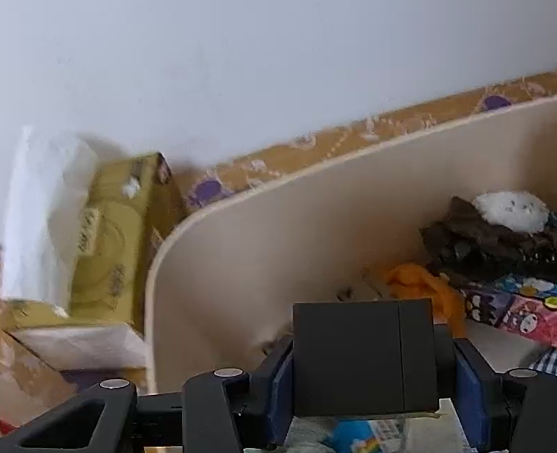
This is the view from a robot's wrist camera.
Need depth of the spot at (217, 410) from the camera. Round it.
9 centimetres

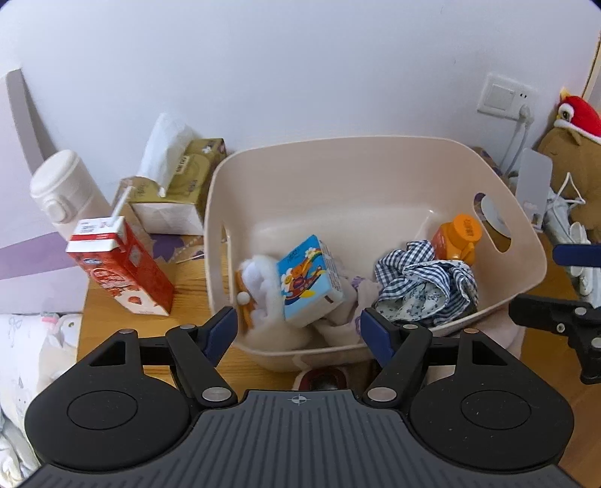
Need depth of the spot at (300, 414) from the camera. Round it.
5 centimetres

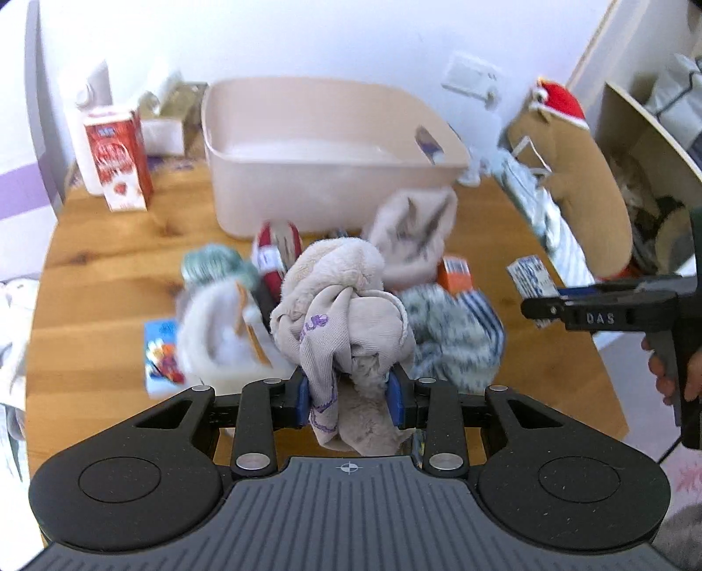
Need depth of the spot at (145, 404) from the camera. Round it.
17 centimetres

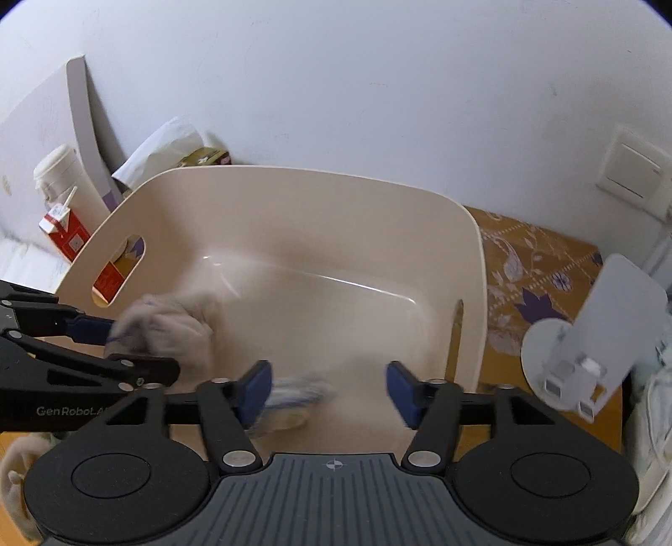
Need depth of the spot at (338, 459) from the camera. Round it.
5 centimetres

